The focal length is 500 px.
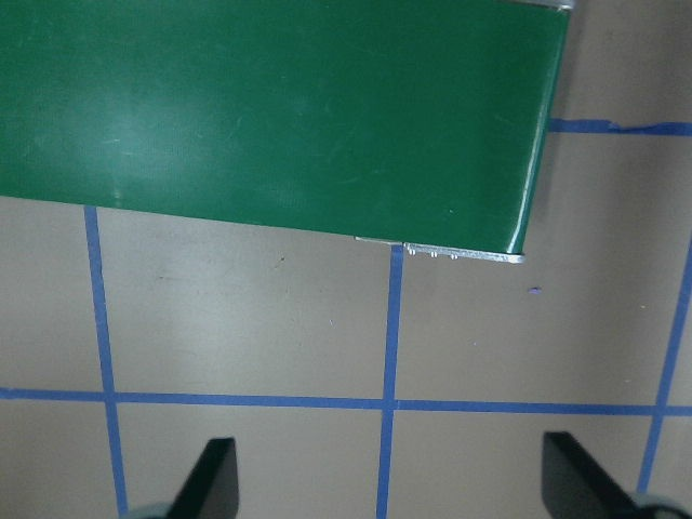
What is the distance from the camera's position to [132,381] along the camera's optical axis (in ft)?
1.428

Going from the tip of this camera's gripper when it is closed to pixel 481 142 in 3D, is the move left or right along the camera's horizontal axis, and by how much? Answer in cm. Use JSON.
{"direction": "right", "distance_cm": 6.9}

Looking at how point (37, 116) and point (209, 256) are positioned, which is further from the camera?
point (209, 256)

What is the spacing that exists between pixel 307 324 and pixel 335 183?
0.149m

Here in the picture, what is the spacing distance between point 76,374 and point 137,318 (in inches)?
3.15

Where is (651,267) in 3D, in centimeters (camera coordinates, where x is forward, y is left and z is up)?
(40.6, -24.3, -0.9)

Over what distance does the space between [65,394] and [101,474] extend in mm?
86

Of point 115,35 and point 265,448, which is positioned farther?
point 265,448

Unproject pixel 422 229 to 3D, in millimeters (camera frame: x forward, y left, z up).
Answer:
(324, -45, 17)

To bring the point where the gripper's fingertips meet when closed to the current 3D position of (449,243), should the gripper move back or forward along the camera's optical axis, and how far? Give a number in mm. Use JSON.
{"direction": "forward", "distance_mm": 167}

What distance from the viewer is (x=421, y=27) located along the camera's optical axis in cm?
29.5

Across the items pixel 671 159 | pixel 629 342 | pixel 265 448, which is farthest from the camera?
pixel 265 448

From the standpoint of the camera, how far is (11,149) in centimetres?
31.3

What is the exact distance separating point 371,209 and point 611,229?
0.209 meters

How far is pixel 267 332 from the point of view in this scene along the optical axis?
0.422 meters

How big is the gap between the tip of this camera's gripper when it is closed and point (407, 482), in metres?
0.340

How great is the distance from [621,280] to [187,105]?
1.167 feet

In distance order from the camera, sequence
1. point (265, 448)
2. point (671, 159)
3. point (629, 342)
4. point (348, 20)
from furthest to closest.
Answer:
1. point (265, 448)
2. point (629, 342)
3. point (671, 159)
4. point (348, 20)

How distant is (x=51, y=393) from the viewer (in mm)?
439

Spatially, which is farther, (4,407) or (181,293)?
(4,407)

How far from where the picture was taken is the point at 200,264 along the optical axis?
40.7cm

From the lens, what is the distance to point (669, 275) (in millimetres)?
407

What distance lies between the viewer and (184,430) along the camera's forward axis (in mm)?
449

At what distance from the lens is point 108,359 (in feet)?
1.410

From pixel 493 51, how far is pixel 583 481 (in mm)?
253

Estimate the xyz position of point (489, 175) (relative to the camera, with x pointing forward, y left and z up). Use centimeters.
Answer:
(31.5, -8.6, 5.1)

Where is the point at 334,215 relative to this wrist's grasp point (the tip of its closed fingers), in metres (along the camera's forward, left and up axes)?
(0.162, 0.022, 0.086)
